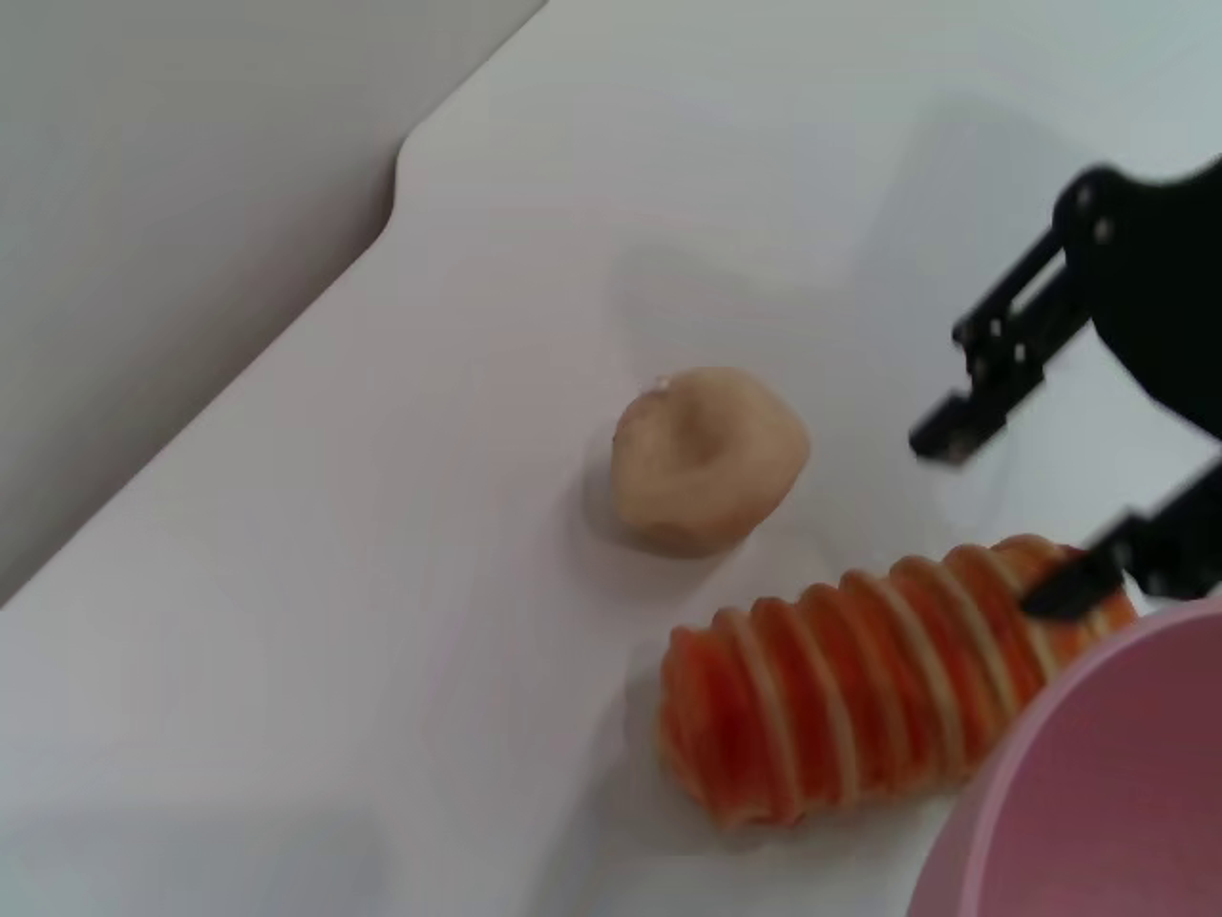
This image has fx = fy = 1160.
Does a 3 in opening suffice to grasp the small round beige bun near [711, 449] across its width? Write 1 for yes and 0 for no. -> 1
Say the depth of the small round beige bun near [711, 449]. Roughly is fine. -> I'd estimate 13 in.
